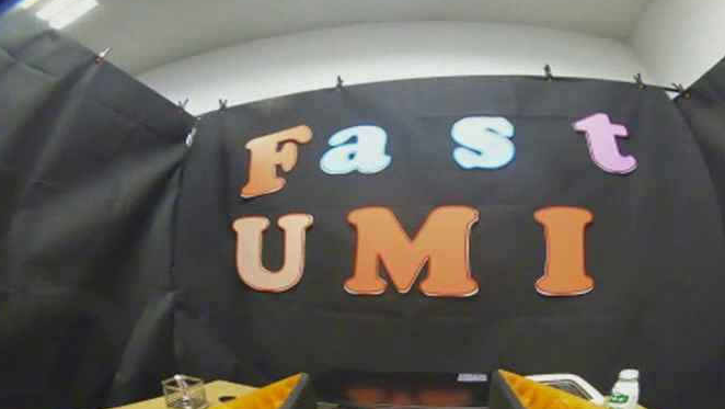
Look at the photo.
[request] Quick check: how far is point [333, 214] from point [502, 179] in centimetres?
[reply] ~53.0 centimeters
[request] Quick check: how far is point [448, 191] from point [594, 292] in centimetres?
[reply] ~54.6 centimeters
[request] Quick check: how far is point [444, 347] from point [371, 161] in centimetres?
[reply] ~68.5 centimeters
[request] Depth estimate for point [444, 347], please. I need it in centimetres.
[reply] ~90.2 centimeters
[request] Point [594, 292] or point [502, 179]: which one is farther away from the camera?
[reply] Point [502, 179]
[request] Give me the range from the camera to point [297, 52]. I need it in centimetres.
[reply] ~192.6 centimeters
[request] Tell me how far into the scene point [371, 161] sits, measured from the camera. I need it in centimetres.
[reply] ~114.8 centimeters
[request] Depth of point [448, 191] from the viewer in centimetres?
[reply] ~104.1 centimeters
